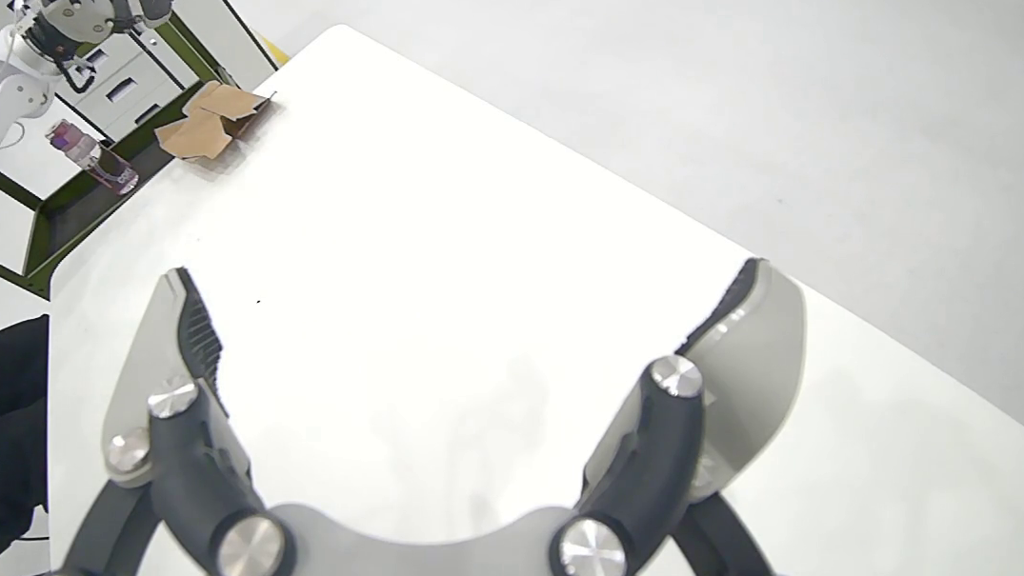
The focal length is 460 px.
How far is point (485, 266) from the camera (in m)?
0.363
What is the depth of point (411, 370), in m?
0.338
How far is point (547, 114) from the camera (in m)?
1.308
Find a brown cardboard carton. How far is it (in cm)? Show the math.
Pixel: (218, 110)
Endpoints: (173, 154), (243, 91)
Apparent size = sqrt((243 - 173)**2 + (154 - 91)**2) = 94 px
Real size ~ 13.3 cm
Depth = focal length * real size / apparent size = 460 * 13.3 / 94 = 65.1 cm
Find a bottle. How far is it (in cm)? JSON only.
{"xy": [66, 138], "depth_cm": 91.6}
